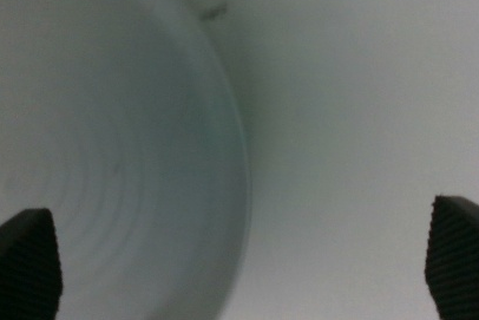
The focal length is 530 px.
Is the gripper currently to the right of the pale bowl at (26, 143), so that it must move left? yep
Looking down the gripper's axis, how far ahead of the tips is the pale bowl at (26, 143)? approx. 80 millimeters
